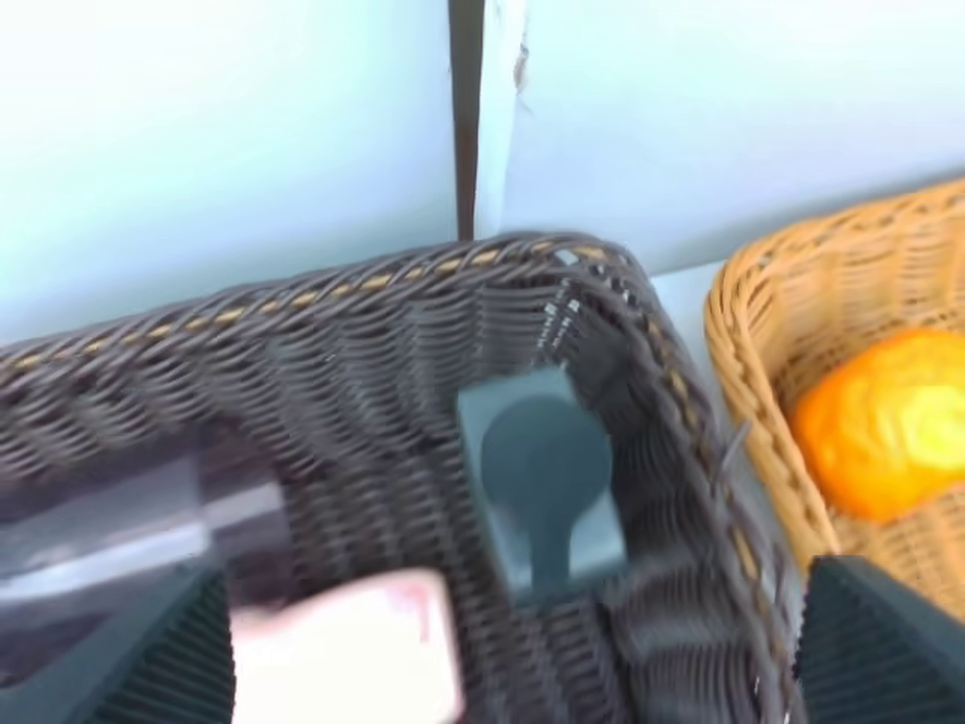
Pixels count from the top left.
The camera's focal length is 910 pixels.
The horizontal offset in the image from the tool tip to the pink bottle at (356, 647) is 4.5 cm left.
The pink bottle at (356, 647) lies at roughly 29.3 cm from the camera.
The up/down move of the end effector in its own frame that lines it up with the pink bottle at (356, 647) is 12.1 cm down.
